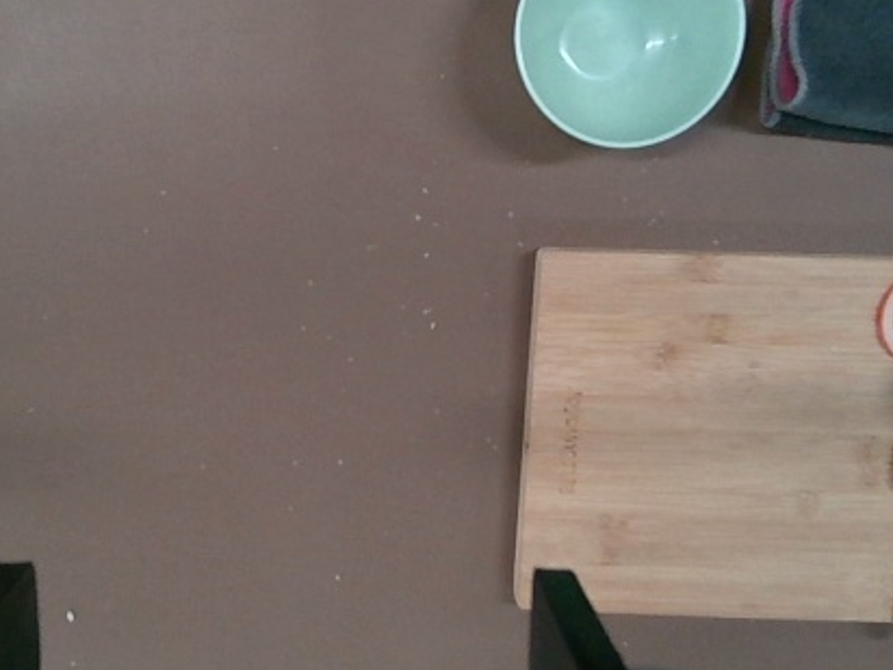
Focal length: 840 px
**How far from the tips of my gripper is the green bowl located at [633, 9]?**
16.4 in.

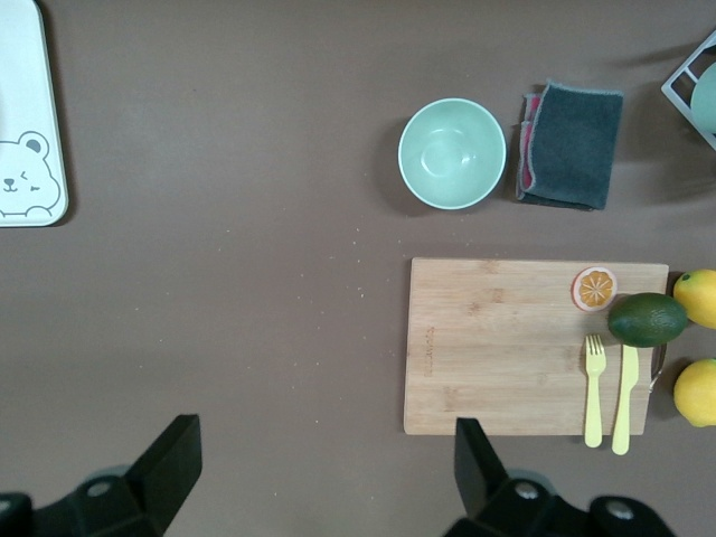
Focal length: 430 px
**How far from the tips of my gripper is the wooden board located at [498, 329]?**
17.2 in.

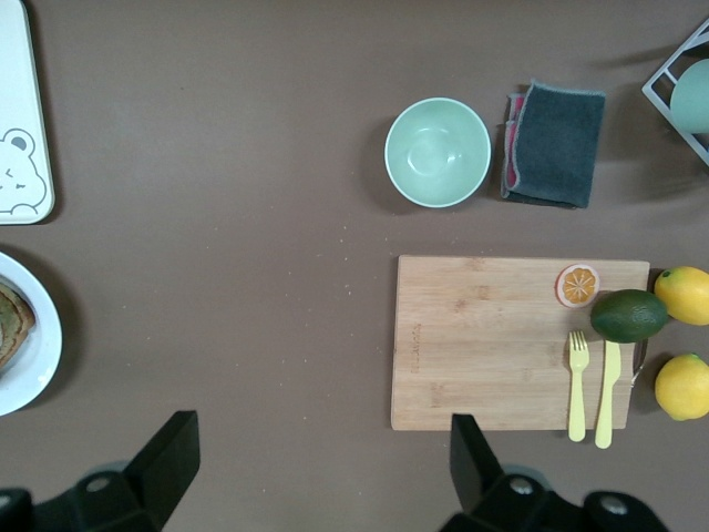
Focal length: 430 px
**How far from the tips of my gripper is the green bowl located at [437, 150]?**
16.7 in.

